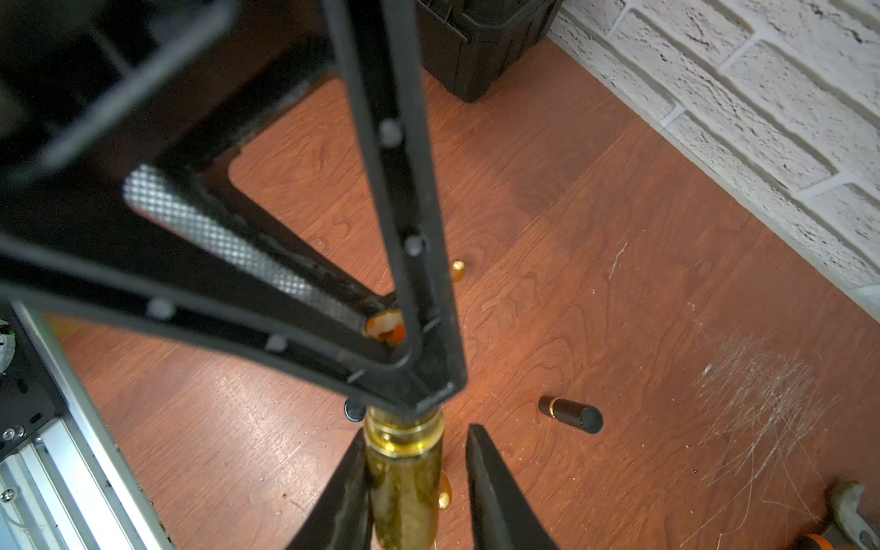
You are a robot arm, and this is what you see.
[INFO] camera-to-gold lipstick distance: 75 mm
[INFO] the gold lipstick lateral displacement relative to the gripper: Left 5 mm
